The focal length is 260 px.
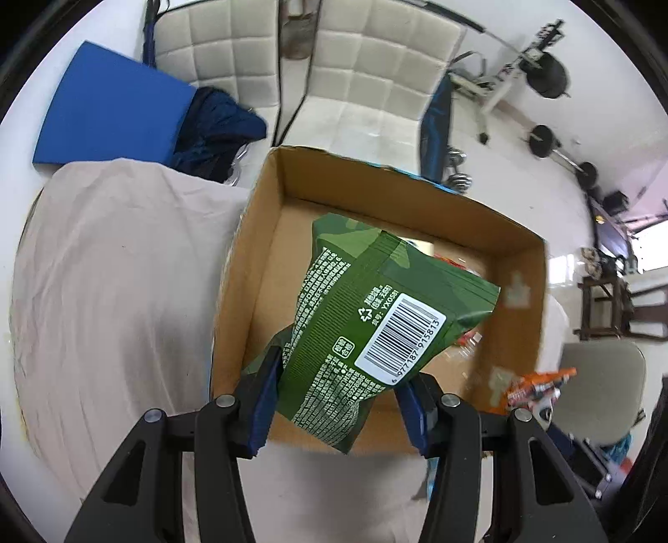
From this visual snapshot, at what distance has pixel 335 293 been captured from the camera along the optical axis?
8.4cm

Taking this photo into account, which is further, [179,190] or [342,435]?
[179,190]

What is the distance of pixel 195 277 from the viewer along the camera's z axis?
27.0 cm

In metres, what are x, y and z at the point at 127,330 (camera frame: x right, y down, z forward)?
(-0.267, 0.055, 0.248)

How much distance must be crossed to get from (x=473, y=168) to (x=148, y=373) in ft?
5.582

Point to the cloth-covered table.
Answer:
(109, 267)

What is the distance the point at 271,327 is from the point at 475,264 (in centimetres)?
27.9

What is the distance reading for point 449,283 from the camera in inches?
3.16

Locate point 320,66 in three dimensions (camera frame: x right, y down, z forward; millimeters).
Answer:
(-57, -787, 664)

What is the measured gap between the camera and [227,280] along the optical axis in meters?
0.175

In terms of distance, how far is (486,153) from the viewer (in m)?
1.326

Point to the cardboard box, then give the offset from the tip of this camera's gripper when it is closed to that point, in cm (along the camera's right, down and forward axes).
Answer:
(259, 267), offset (-7.8, -5.5, 12.4)

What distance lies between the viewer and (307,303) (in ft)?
0.291

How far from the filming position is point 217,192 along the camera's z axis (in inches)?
11.31

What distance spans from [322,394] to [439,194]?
8.65 inches

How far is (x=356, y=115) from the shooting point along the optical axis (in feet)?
2.569

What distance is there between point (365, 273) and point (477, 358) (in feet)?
1.039

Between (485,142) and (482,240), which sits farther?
(485,142)

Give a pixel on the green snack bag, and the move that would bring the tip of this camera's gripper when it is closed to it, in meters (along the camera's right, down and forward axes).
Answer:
[376,318], offset (0.013, -0.025, -0.051)

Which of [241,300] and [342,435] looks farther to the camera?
[241,300]
